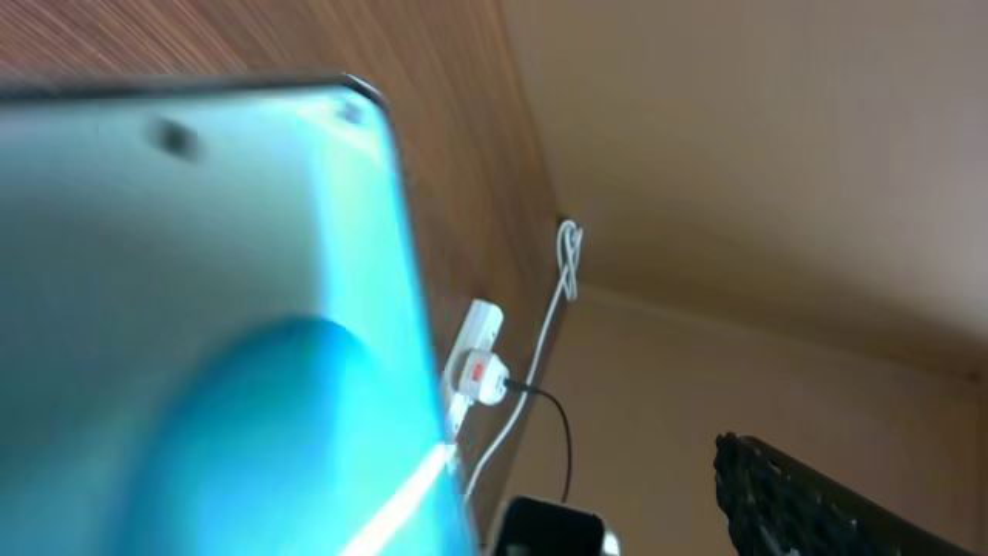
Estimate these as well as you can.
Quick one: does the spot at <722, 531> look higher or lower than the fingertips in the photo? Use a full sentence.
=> In the photo, the spot at <722, 531> appears lower than the fingertips.
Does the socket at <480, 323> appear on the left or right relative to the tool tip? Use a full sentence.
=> Relative to my fingers, the socket at <480, 323> is on my left.
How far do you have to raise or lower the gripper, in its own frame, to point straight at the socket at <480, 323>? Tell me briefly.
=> Shift 0.205 m down.
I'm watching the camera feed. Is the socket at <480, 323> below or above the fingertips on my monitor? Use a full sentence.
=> In the photo, the socket at <480, 323> is above the fingertips.
